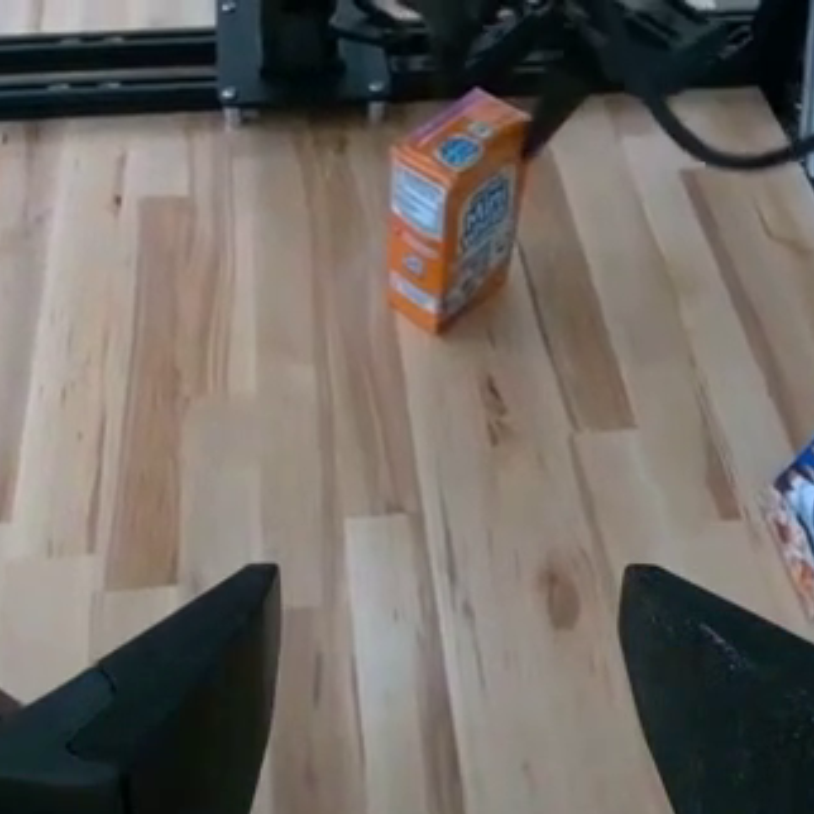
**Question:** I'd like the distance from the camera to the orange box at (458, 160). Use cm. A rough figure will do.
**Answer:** 41

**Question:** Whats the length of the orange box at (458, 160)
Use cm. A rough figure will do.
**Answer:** 13

